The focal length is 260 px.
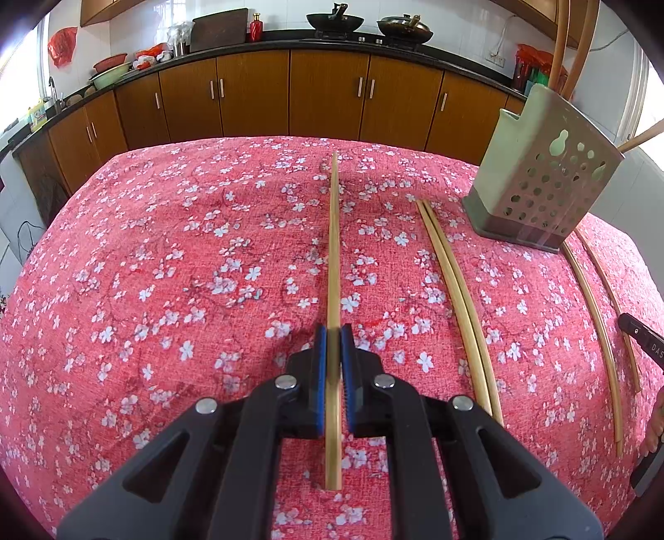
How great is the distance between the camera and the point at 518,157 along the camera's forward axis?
137 millimetres

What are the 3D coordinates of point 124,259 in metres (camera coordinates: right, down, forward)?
(-0.156, -0.009, 0.147)

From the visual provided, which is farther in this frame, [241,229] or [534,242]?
[534,242]

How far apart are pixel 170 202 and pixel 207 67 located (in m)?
1.30

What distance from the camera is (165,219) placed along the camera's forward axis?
17.6 cm

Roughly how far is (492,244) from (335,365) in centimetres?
17.3

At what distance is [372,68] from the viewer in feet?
3.06

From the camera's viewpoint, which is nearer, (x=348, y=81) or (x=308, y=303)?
(x=308, y=303)

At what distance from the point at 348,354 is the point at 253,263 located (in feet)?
0.29

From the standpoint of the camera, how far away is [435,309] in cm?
14.5

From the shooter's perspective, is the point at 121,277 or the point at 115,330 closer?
the point at 115,330

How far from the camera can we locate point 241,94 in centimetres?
102.8

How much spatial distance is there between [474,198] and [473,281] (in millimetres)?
94

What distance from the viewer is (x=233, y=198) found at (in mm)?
195

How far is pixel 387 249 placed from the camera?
17.5 centimetres

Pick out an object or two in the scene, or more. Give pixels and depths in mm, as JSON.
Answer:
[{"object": "bamboo chopstick", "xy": [334, 258], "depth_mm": 159}, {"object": "grey perforated utensil holder", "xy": [539, 182], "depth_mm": 146}]

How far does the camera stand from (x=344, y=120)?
1168 mm

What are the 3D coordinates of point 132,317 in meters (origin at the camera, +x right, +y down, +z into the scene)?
(-0.122, 0.029, 0.121)
